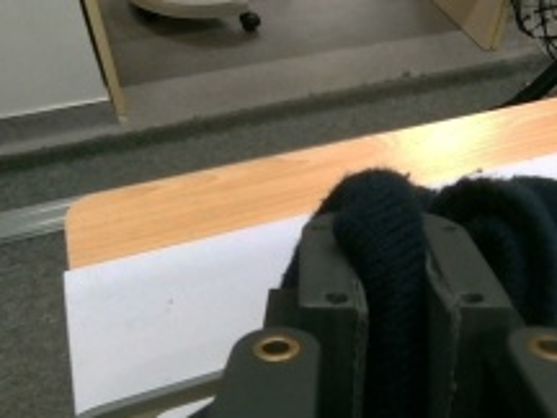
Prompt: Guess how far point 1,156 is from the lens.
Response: 1434 millimeters

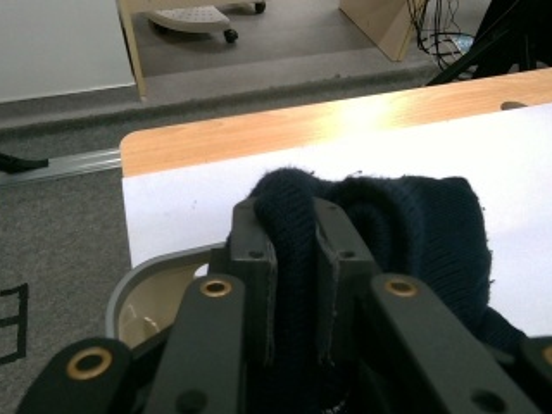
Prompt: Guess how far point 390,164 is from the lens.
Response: 434 millimeters

